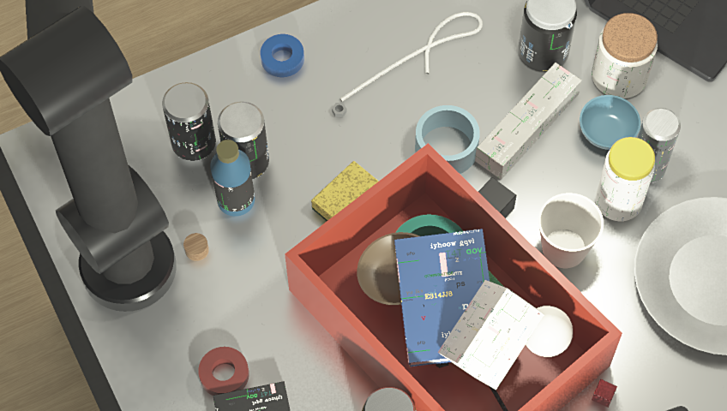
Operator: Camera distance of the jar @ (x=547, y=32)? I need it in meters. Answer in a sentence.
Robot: From the look of it, the jar @ (x=547, y=32) is 2.3 m from the camera.
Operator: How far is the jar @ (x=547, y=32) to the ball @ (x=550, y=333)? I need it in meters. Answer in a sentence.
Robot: The vector from the jar @ (x=547, y=32) to the ball @ (x=550, y=333) has a length of 0.5 m.
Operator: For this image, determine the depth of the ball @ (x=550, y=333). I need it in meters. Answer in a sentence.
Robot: The ball @ (x=550, y=333) has a depth from the camera of 2.0 m.
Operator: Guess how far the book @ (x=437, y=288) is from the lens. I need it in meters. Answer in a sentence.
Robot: The distance from the camera to the book @ (x=437, y=288) is 2.1 m.
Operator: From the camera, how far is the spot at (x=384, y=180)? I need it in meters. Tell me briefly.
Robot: The spot at (x=384, y=180) sits 2.1 m from the camera.
